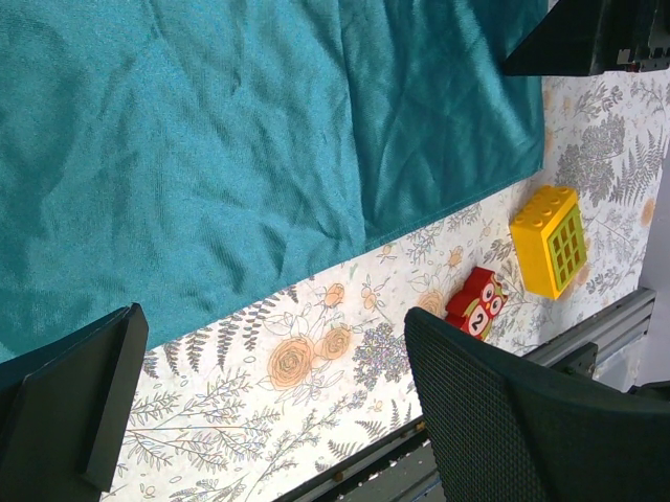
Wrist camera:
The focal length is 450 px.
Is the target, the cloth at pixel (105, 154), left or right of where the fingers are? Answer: To reach the cloth, the hand has to go left.
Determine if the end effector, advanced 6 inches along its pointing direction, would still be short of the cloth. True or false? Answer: false
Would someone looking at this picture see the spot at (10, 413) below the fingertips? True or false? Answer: True.
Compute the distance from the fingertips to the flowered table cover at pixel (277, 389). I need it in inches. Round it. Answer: Straight-line range from the fingertips to the flowered table cover: 7 inches.
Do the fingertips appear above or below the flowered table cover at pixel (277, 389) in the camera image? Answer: In the camera image, the fingertips are above the flowered table cover at pixel (277, 389).
